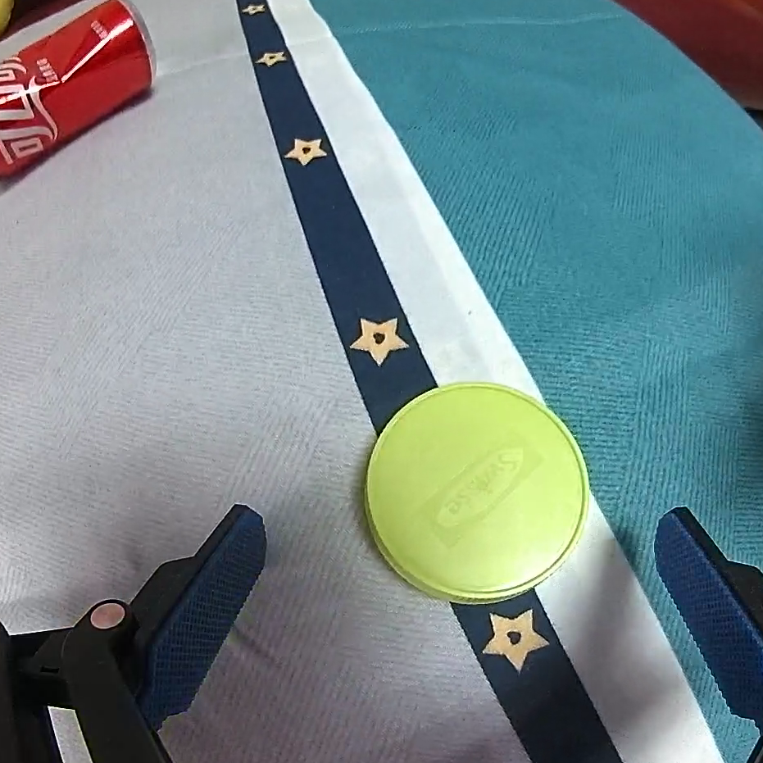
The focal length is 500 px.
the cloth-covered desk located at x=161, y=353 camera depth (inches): 5.2
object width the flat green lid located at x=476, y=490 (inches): 2.2
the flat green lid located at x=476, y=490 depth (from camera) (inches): 4.6
